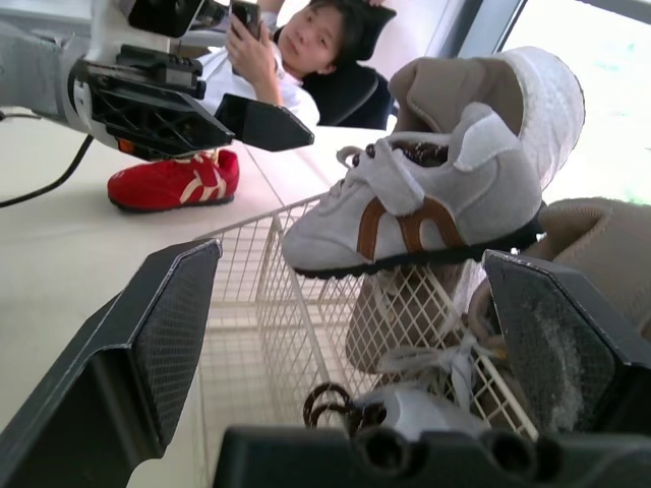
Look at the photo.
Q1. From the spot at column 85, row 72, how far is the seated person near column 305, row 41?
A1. From the spot at column 85, row 72 to the seated person near column 305, row 41 it is 803 millimeters.

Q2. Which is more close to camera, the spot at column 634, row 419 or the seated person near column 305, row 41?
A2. Between the spot at column 634, row 419 and the seated person near column 305, row 41, the one more in the foreground is the spot at column 634, row 419.

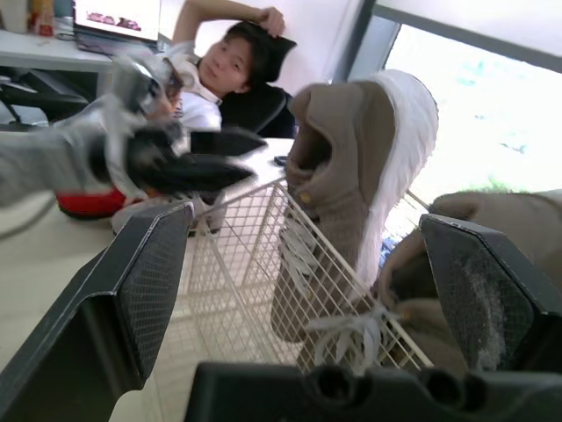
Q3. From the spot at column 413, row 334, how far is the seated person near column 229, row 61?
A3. From the spot at column 413, row 334 to the seated person near column 229, row 61 it is 933 millimeters.

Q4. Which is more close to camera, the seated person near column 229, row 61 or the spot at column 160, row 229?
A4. Between the seated person near column 229, row 61 and the spot at column 160, row 229, the one more in the foreground is the spot at column 160, row 229.

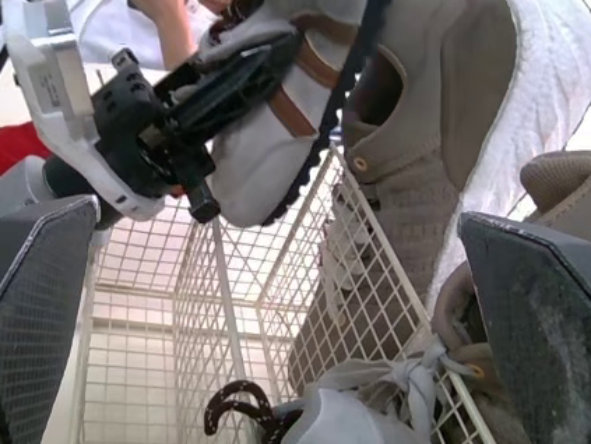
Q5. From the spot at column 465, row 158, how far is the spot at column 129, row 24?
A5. From the spot at column 465, row 158 to the spot at column 129, row 24 it is 855 millimeters.

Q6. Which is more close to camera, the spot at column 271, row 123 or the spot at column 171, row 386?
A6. Between the spot at column 271, row 123 and the spot at column 171, row 386, the one more in the foreground is the spot at column 271, row 123.

